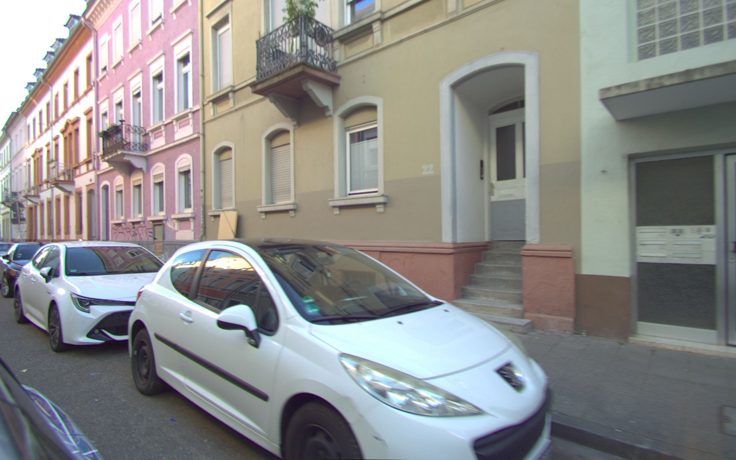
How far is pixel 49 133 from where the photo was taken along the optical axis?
1048 inches

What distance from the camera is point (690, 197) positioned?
4329 millimetres

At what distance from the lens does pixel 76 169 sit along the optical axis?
70.5 feet

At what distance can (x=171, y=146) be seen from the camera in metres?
12.8

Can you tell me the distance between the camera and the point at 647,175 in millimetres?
4566

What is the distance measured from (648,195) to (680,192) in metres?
0.29

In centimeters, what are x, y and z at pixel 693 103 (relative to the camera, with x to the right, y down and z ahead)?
(359, -132, 414)

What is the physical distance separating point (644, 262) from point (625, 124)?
5.29 ft

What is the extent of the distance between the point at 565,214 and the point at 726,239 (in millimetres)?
1557

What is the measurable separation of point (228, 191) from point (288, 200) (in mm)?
2755

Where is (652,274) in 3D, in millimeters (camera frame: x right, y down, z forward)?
(3429, 530, 4526)

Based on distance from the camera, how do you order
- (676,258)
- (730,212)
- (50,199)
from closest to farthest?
(730,212) < (676,258) < (50,199)

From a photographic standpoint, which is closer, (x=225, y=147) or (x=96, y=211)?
(x=225, y=147)

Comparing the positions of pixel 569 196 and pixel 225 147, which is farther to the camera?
pixel 225 147

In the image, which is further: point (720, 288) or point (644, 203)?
point (644, 203)

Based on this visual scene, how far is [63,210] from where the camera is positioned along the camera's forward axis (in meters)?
23.8

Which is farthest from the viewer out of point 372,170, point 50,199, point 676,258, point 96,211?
point 50,199

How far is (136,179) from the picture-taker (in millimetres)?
15340

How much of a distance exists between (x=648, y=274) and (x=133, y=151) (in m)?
17.2

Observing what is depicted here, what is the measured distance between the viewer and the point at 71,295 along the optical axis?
16.3 ft

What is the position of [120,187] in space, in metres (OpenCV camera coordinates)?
(-10.48, -1.75, 16.54)

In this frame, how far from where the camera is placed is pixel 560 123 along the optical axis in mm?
5023

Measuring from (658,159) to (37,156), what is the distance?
3793 cm
